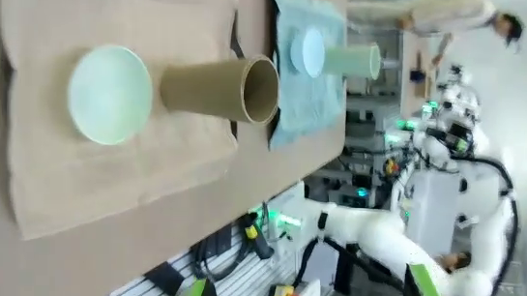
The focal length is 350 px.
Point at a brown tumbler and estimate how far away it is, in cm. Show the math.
Pixel: (220, 89)
Endpoints: (219, 62), (219, 117)
Span in pixels = 117 − 62 = 55 px
Actual span ≈ 7.6 cm
Depth = focal length × actual span ÷ span in pixels = 350 × 7.6 ÷ 55 = 48.4 cm
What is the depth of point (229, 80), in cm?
43.7
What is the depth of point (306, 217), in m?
1.092
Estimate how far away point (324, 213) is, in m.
1.083
